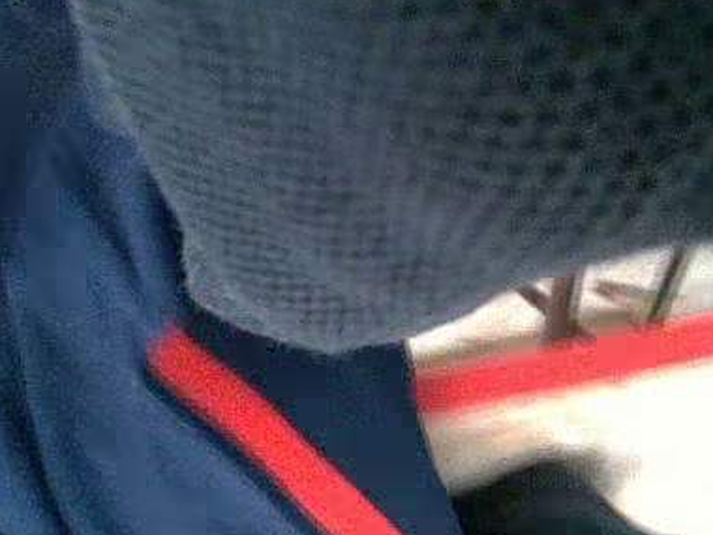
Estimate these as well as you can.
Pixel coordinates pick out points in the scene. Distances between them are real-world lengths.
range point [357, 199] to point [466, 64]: 0.9 inches.
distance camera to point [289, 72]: 3.1 inches.
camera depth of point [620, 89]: 2.4 inches.
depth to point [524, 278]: 3.2 inches.
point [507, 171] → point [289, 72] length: 1.0 inches.
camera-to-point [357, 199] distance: 3.3 inches.
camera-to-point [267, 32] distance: 3.0 inches.
